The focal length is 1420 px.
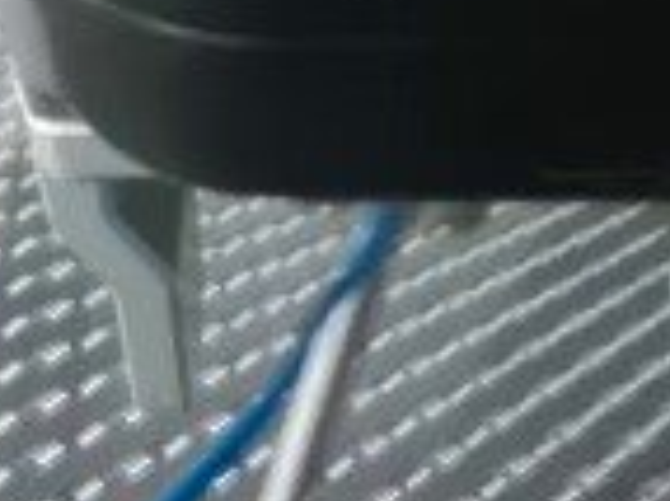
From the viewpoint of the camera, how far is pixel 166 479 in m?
0.318

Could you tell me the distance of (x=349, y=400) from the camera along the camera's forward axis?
36.6cm

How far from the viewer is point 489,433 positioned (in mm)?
370

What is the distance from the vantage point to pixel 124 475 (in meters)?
0.319

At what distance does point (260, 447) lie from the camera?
337mm

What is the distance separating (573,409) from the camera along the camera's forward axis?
392 millimetres

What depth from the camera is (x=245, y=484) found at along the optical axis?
0.325 metres

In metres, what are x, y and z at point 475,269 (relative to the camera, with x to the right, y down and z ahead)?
(0.045, 0.006, 0.450)

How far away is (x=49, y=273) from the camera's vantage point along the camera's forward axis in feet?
1.261

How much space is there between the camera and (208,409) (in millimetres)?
346

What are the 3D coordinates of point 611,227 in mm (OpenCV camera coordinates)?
(98, -8, 506)
